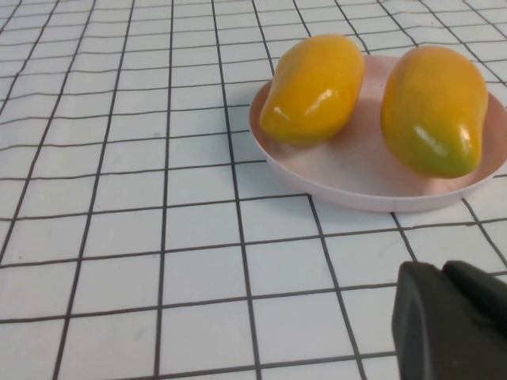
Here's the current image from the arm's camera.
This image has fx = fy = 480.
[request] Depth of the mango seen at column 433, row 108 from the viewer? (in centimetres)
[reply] It's 28.6 cm away.
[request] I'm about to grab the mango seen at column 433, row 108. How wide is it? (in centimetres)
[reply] It's about 6.4 cm across.
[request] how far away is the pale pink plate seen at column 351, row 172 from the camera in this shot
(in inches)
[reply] Depth: 13.0 in.
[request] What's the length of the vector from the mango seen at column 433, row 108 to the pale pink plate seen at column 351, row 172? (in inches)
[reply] Approximately 2.7 in.
